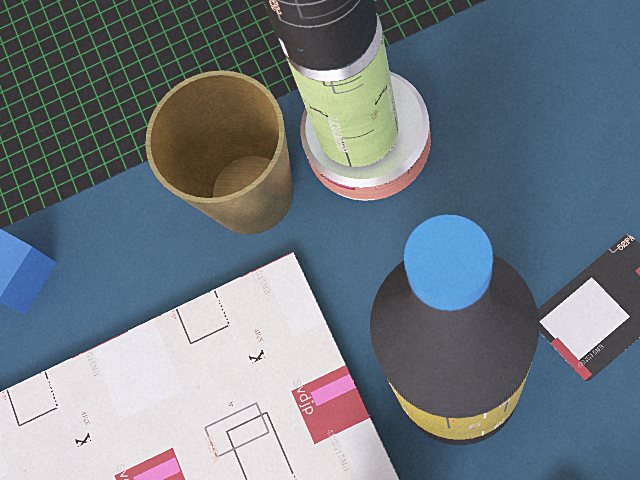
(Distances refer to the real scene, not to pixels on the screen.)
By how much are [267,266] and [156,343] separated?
8.8 centimetres

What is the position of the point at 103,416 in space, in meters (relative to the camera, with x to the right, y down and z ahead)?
(-0.140, 0.114, 0.634)

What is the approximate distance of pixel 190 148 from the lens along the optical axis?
0.635 m

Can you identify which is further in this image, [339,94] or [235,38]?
[235,38]

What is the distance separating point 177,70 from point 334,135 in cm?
112.3

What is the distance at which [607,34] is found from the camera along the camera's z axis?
67.3cm

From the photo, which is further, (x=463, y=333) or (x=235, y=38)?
(x=235, y=38)

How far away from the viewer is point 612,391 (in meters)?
0.605

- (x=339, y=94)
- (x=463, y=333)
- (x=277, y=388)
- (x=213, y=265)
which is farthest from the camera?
(x=213, y=265)

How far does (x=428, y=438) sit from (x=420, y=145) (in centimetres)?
18.6

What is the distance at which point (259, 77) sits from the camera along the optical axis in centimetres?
162.9

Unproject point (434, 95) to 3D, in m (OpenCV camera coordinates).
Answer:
(0.079, -0.100, 0.678)

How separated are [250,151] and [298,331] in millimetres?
132

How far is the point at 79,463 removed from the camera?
0.627 metres

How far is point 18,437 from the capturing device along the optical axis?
638mm

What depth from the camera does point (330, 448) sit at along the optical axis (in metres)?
0.607

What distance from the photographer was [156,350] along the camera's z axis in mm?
641
